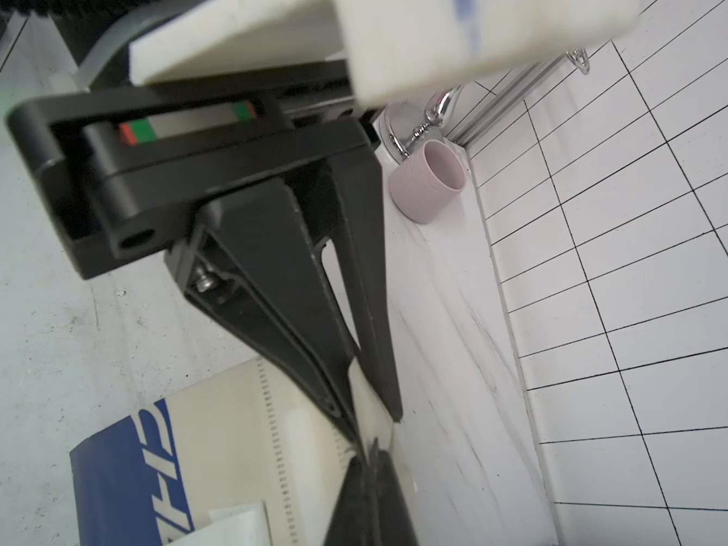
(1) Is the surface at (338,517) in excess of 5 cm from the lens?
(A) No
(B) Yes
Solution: (B)
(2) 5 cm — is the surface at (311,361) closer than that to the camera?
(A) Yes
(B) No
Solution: (B)
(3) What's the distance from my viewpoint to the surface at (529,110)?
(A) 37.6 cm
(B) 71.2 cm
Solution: (B)
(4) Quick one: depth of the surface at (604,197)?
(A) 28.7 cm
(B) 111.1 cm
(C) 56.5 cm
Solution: (C)
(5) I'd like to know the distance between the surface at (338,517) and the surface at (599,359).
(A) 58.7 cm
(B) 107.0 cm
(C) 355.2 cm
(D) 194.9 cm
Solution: (A)
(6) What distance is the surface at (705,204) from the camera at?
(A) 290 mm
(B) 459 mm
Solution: (B)
